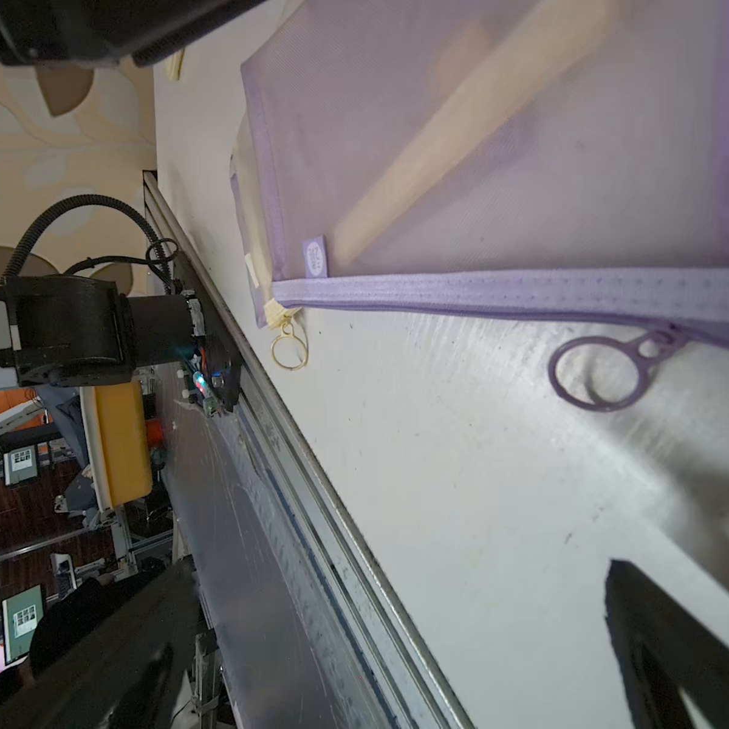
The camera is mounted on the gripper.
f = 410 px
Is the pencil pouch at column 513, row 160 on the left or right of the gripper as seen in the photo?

right

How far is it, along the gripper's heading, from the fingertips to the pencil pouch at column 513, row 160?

7.1cm

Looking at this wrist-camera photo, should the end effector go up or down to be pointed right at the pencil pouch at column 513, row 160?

up

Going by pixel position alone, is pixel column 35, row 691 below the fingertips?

yes

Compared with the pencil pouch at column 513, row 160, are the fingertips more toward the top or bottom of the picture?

bottom

